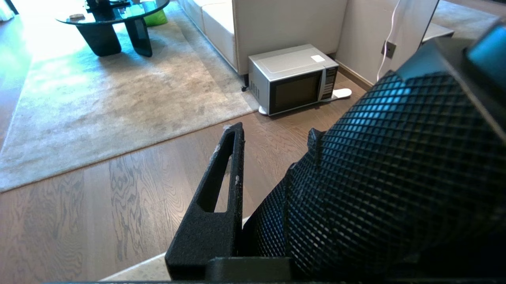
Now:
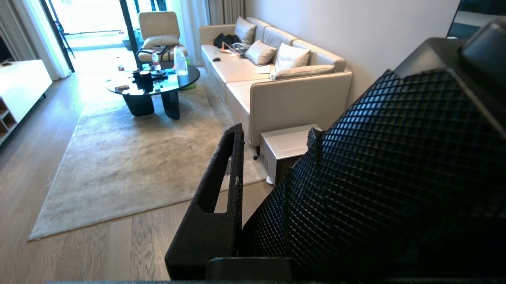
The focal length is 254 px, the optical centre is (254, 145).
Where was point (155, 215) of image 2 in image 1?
[136, 157]
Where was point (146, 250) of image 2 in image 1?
[129, 193]
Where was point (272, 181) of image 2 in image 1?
[265, 111]
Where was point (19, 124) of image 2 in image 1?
out of view
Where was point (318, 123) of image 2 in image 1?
[314, 43]
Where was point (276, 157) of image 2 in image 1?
[268, 80]
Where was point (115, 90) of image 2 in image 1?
[67, 21]
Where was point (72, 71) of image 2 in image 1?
[15, 13]
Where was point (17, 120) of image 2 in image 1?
out of view
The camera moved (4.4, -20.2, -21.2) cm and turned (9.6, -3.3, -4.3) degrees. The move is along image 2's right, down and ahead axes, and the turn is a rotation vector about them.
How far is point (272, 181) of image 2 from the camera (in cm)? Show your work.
In image 1: (265, 111)
Lens distortion: small
Without the rotation = (265, 111) rotated by (-9.6, 3.3, 4.3) degrees = (281, 155)
Disparity in y = 155 - 181 = -26 px
Pixels from centre = 155 - 145 = 10 px
Depth = (focal length * move down - pixels from centre * move ahead) / disparity = (254 * (-20.2) - 10 * (-21.2)) / (-26) = (-5130.8 - (-212)) / (-26) = -4918.8 / (-26) = 189.2 cm
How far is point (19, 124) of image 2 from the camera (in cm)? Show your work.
In image 1: out of view, so can't triangulate
Estimated depth ≈ 257.9 cm
